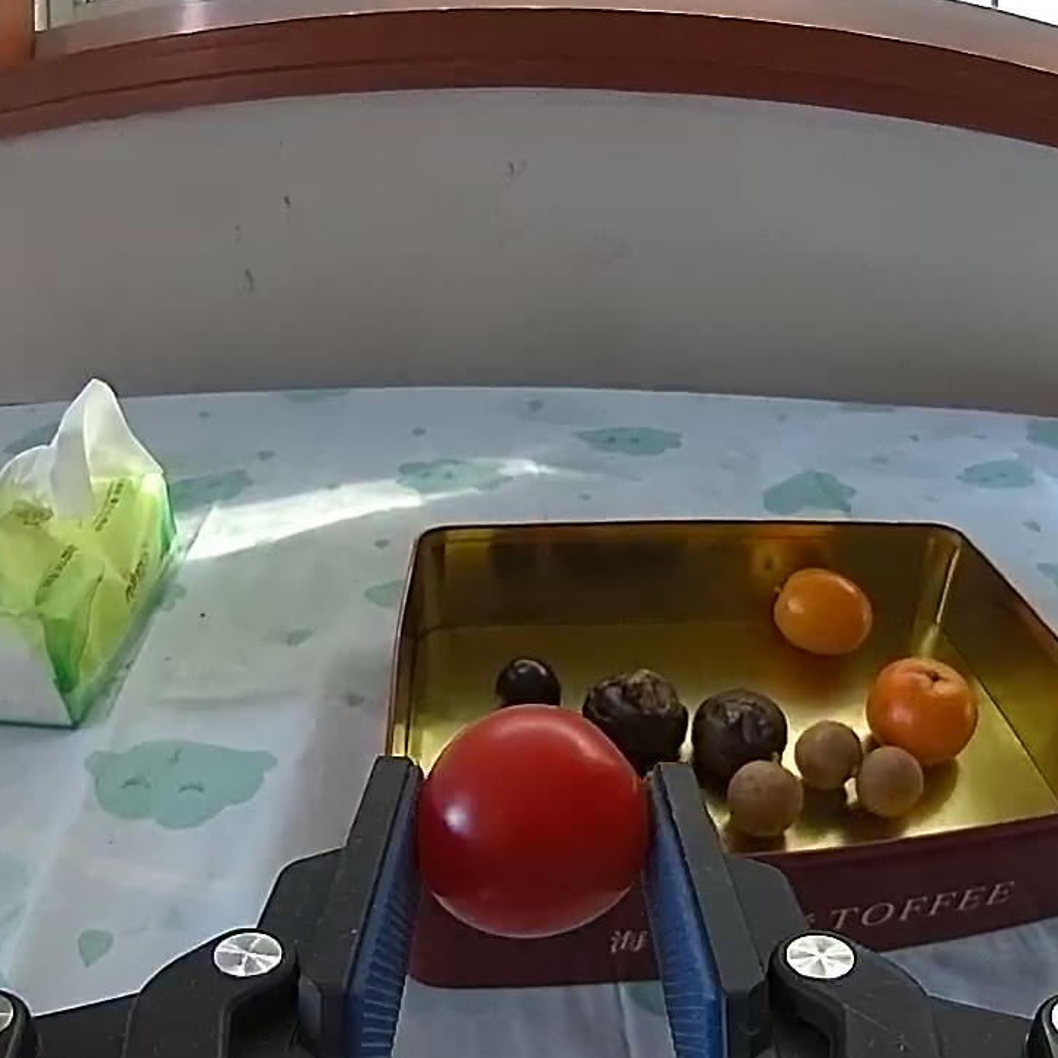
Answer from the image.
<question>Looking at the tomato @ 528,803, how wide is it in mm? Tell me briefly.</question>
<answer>The real width of the tomato @ 528,803 is roughly 29mm.</answer>
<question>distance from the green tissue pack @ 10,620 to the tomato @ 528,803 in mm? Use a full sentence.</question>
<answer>In the real scene, the green tissue pack @ 10,620 and the tomato @ 528,803 are separated by 266mm, point to point.</answer>
